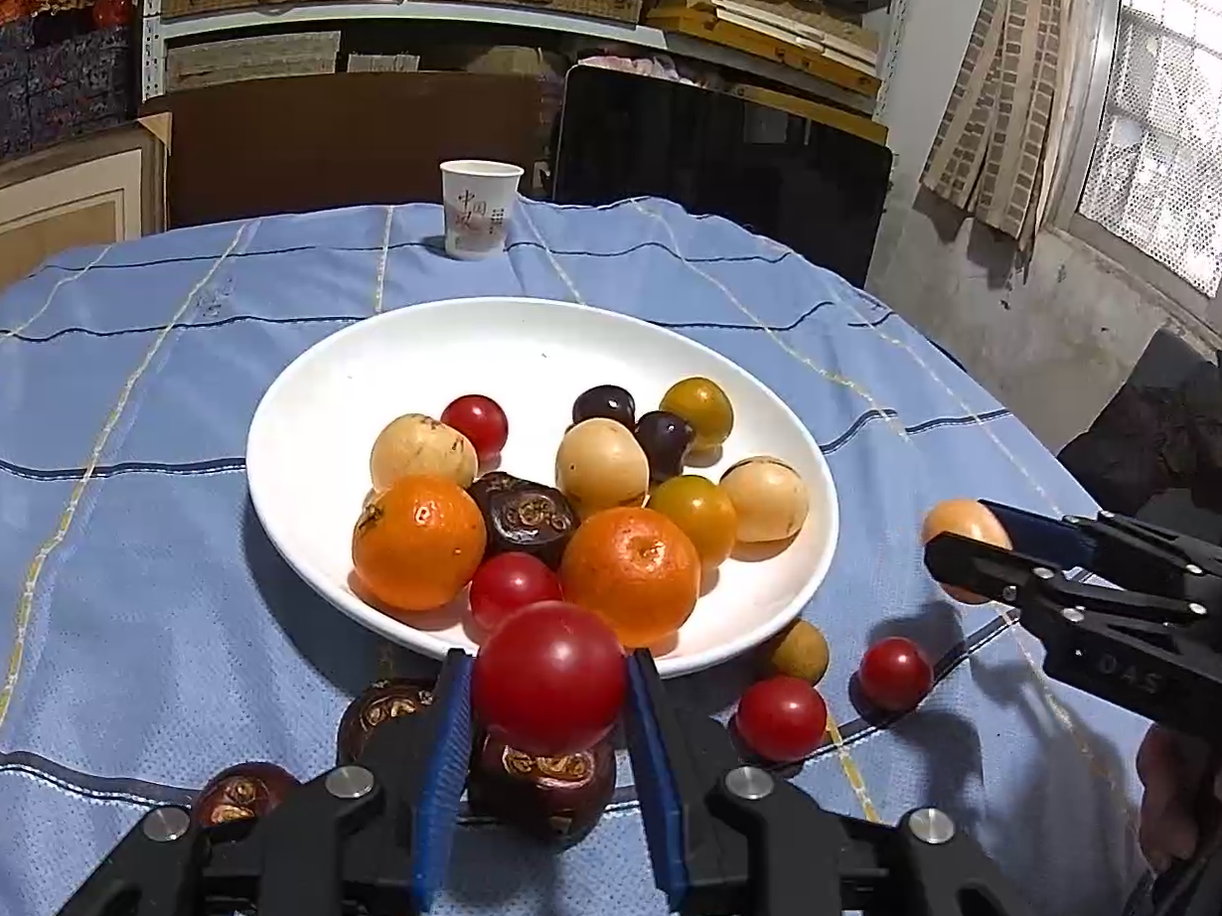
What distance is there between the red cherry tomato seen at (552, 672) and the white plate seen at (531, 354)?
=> Best guess: 27 centimeters.
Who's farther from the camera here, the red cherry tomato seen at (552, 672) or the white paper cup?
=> The farther one is the white paper cup.
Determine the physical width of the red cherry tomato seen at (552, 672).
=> About 3 centimeters.
